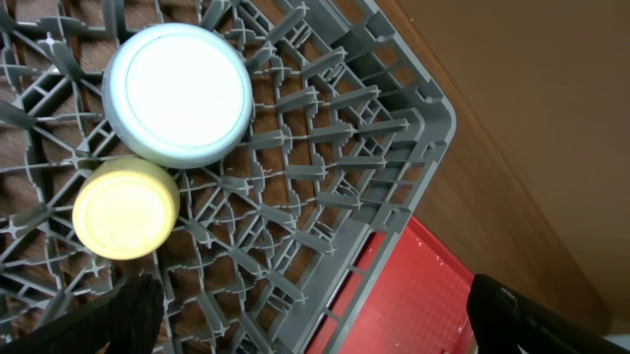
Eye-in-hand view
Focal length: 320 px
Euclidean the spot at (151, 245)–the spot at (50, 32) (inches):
7.9
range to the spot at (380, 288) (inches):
17.7
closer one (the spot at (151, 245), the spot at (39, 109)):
spot at (151, 245)
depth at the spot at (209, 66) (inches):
9.4
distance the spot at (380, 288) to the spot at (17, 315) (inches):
15.2
